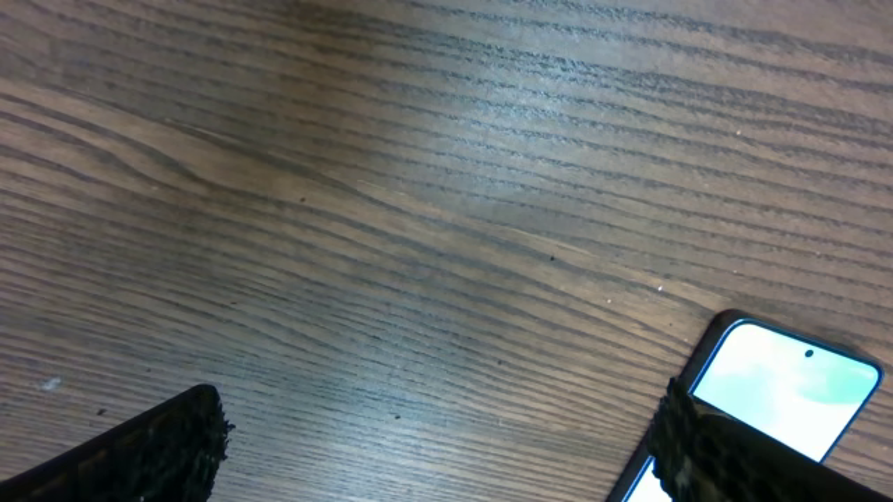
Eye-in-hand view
- Distance of the phone from the gripper fingertips? No need to be exact. Don't use digits.
- sixteen centimetres
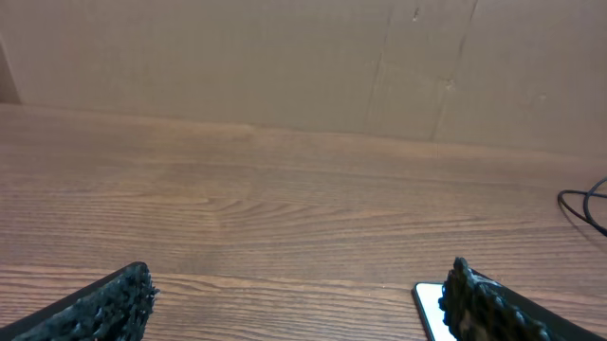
- Distance of the phone from the gripper fingertips? No need to be exact. Don't use digits.
- twenty-five centimetres
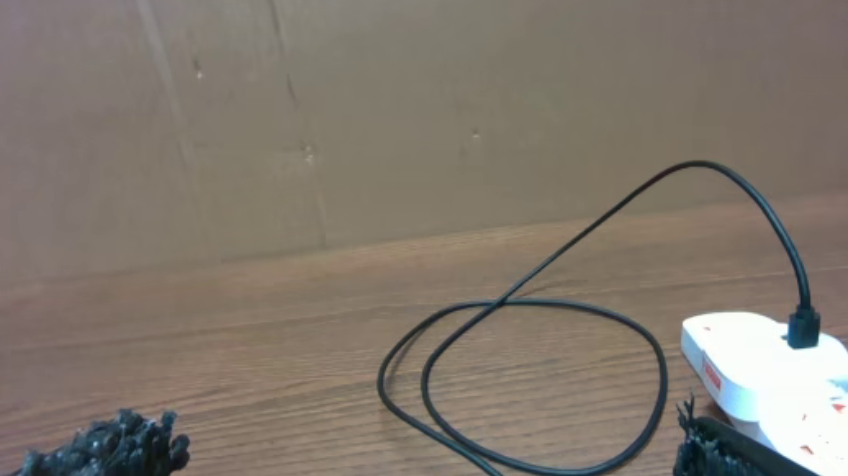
- Distance of the connector from the gripper fingertips? No need to be exact. Don't use digits.
- twenty-eight centimetres
